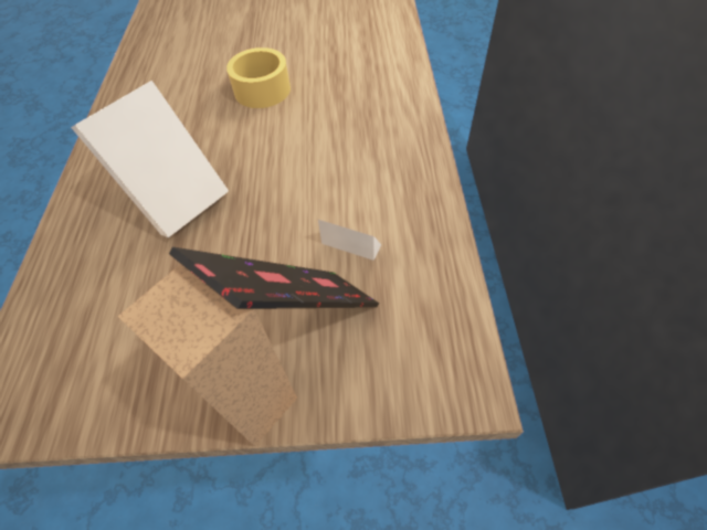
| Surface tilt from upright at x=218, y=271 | 35 deg |
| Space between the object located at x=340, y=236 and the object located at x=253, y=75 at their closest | 27.9 cm |
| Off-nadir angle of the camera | 34 deg |
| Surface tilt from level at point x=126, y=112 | 59 deg |
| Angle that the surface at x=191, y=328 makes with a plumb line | 90 deg |
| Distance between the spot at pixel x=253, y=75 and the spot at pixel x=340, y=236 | 40.3 cm |
